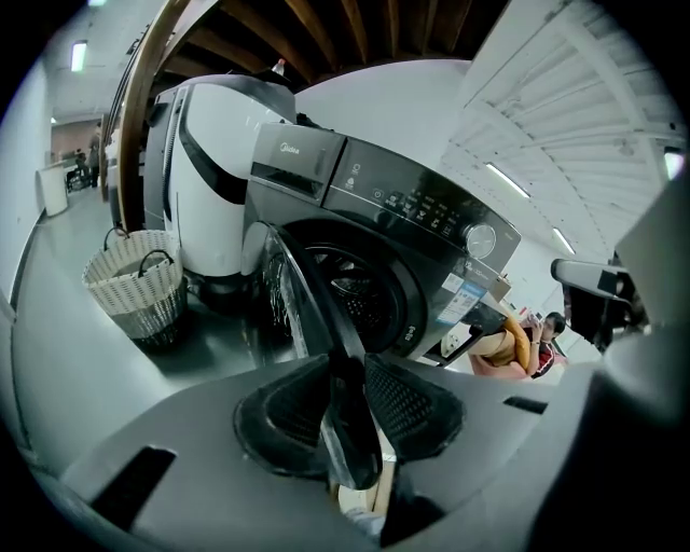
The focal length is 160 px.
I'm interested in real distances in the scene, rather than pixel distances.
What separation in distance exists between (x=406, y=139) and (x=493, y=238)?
5.379 ft

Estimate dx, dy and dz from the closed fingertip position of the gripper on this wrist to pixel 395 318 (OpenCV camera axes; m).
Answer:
(0.112, 0.052, 0.270)

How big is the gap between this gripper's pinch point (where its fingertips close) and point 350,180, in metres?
0.261

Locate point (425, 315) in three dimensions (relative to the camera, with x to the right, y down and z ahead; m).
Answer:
(0.179, 0.091, 0.340)

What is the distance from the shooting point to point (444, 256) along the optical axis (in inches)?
10.73

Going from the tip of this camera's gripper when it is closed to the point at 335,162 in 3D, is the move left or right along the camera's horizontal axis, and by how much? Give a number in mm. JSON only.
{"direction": "left", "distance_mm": 25}

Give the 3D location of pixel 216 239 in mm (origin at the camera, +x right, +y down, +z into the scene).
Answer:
(-522, -143, 547)

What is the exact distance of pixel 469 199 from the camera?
0.224m

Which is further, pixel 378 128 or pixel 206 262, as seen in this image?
pixel 378 128

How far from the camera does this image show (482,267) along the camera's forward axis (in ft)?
0.877

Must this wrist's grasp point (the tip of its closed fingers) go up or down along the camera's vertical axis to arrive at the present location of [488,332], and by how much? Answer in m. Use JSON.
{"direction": "down", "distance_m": 0.305}

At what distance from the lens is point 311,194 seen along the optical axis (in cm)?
28.2

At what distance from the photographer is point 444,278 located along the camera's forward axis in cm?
29.1

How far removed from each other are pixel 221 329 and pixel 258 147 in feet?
2.697

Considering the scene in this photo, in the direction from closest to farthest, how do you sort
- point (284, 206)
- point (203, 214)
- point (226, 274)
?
1. point (284, 206)
2. point (203, 214)
3. point (226, 274)

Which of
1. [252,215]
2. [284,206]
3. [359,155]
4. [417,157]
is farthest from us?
[417,157]

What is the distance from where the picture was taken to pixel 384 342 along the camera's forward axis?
43.1cm

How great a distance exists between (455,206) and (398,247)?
0.124 m

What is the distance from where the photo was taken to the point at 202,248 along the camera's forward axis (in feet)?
1.774

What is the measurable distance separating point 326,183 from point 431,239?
212 mm

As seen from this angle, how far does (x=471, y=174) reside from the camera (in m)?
3.279

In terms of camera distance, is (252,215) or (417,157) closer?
(252,215)

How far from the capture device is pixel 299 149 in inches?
9.85

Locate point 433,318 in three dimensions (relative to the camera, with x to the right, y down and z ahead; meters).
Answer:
(0.200, 0.098, 0.336)

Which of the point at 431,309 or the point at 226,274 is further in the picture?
the point at 226,274

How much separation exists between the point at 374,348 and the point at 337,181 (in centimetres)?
43.4

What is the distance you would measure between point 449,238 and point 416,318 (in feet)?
0.638
